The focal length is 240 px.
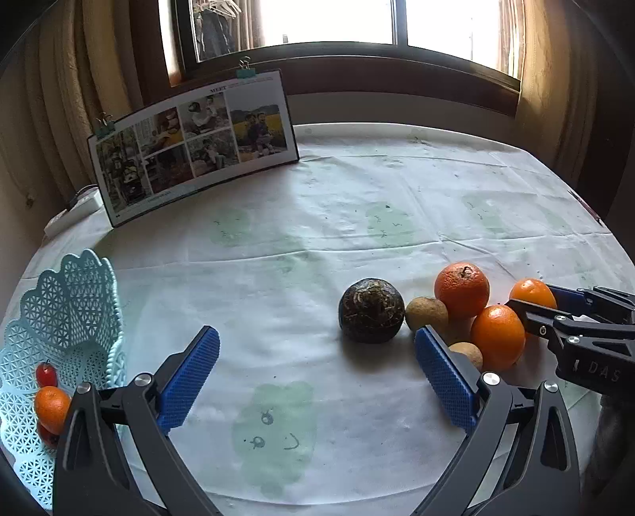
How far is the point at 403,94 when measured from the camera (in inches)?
22.24

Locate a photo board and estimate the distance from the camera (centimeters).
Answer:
(190, 146), 26.6 centimeters

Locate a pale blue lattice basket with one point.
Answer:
(71, 310)

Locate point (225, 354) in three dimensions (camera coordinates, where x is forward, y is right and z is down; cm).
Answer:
(13.8, -5.6, 5.9)

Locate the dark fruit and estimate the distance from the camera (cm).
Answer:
(371, 310), 13.3 cm

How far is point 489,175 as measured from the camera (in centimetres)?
29.2

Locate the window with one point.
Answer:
[337, 24]

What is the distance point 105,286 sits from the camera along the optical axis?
0.132m

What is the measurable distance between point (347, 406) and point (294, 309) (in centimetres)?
7.2

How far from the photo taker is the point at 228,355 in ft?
0.450

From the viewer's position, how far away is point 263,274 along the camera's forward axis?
0.184m

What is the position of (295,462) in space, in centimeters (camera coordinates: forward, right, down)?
(9.2, -1.0, 10.2)

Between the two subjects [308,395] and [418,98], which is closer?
[308,395]

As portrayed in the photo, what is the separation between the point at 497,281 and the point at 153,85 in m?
0.906

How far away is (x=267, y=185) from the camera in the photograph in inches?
11.10

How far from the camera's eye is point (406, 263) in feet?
0.600

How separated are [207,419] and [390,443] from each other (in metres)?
0.102

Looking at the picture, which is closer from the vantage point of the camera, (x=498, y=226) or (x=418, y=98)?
(x=498, y=226)

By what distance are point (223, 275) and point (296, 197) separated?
120 mm

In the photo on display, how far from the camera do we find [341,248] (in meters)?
0.199

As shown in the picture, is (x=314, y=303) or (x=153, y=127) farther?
(x=153, y=127)
